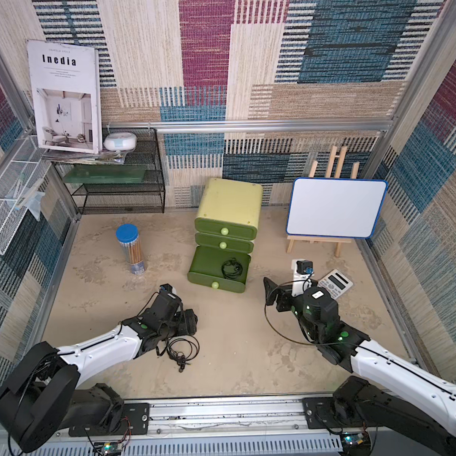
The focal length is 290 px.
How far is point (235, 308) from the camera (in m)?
0.954
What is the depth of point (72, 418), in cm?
52.5
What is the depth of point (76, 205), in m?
1.158
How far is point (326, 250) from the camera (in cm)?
108.3
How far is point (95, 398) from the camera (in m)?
0.597
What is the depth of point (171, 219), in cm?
121.6
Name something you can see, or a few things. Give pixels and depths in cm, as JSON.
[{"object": "black earphones round coil", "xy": [231, 268], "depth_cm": 103.3}, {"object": "black earphones large loop", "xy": [223, 265], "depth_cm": 103.5}, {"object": "black wire shelf rack", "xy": [135, 185], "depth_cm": 116.8}, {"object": "small whiteboard on easel", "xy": [322, 209], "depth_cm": 99.6}, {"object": "green sheet on shelf", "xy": [76, 175], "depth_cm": 102.2}, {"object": "green three-drawer cabinet", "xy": [226, 221], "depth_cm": 88.9}]
